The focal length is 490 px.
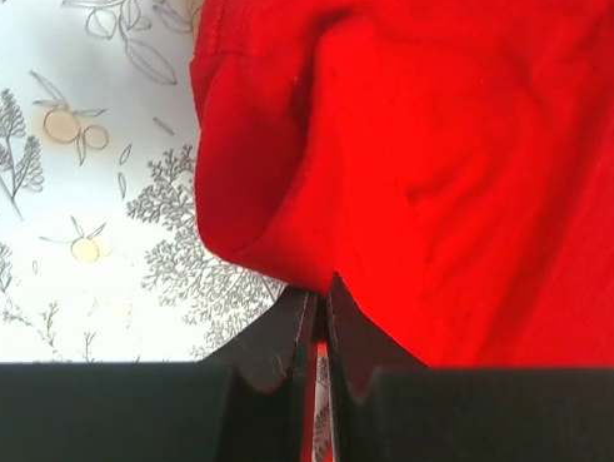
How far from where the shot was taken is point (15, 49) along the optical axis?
0.15m

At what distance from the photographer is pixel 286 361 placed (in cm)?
8.0

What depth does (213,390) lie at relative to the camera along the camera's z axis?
34 mm

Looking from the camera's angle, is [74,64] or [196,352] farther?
[196,352]

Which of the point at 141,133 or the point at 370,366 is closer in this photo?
the point at 370,366

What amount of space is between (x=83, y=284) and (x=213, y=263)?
0.167 feet

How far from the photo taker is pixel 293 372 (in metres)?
0.07

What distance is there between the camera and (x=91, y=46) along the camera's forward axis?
0.520 ft

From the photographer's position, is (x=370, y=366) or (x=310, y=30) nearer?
(x=370, y=366)

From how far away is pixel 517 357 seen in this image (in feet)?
1.01

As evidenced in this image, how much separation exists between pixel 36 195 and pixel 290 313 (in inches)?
4.54

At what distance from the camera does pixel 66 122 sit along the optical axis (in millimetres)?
165

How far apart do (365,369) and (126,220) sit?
138mm

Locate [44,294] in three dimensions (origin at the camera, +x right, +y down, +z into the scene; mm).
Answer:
(-99, 24, 187)

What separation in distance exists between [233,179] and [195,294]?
81 mm

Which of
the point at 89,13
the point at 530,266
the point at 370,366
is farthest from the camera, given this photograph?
the point at 530,266

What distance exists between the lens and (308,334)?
0.09 meters

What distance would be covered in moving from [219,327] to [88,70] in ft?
0.40

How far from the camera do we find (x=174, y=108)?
0.18 m

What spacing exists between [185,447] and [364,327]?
6.9cm

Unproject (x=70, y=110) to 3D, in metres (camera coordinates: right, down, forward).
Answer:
(-0.079, -0.040, 0.164)

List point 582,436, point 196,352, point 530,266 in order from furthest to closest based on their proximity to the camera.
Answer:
point 530,266 > point 196,352 > point 582,436

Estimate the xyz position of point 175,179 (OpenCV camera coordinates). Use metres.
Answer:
(-0.050, -0.020, 0.189)
